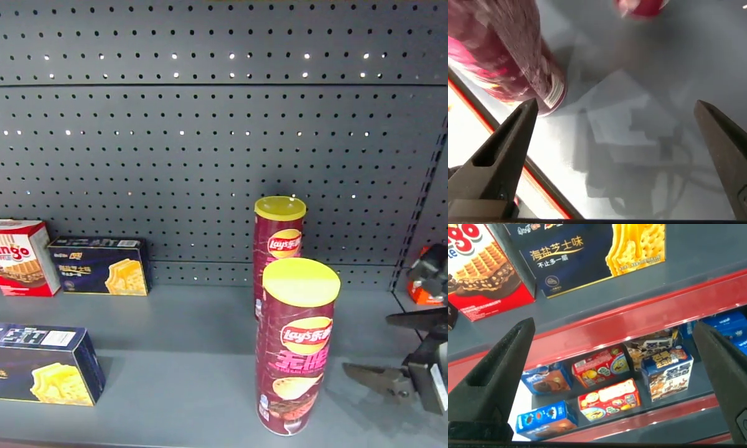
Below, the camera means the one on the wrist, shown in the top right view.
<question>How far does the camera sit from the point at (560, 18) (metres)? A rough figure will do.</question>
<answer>0.25</answer>
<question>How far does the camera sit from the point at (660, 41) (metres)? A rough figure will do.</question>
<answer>0.24</answer>
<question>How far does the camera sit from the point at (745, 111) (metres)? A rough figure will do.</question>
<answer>0.22</answer>
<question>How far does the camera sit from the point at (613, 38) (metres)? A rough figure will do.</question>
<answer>0.24</answer>
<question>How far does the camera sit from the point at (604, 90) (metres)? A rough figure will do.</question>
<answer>0.22</answer>
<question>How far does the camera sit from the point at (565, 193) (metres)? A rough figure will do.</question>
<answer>0.20</answer>
